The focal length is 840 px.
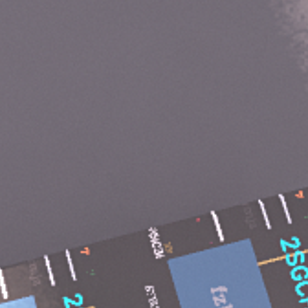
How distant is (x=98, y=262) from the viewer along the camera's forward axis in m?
0.24

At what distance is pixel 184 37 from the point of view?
0.971 feet

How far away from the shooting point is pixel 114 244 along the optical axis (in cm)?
23.9

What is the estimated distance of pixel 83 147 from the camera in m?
0.28
